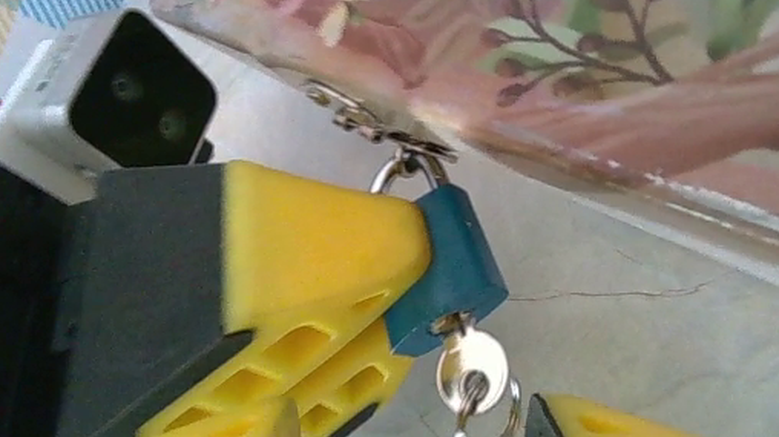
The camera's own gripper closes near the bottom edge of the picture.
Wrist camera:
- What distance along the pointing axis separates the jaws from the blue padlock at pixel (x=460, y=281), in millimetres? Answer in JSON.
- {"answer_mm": 15}
